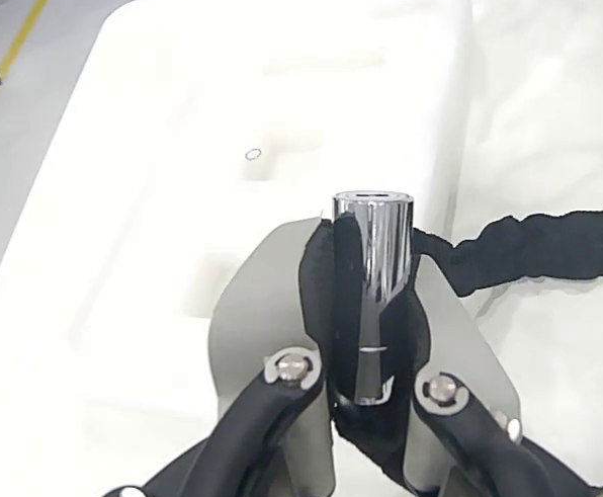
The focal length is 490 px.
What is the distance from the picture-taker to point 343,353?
10.7 centimetres

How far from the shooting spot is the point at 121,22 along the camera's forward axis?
56.5 centimetres

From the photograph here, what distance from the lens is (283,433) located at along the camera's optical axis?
79mm

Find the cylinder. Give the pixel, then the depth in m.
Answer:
[370, 272], 0.109 m

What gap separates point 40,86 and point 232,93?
2.126m

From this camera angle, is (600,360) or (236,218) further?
(236,218)

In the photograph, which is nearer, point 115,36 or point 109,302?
point 109,302

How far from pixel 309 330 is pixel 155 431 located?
0.679 feet

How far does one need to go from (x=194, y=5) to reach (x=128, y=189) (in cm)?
24.6

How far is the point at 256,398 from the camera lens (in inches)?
3.23

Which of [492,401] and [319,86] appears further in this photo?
[319,86]

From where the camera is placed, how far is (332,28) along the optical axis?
35.2 cm

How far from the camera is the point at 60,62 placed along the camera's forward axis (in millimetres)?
2192

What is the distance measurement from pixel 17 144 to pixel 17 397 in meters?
1.897

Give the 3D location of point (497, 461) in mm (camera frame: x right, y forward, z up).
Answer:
(31, 71, -34)

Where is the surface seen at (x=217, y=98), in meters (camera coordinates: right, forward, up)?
(-0.059, 0.359, 0.106)

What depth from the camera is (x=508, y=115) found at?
0.970 ft

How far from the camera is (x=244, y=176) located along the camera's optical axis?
30.3cm
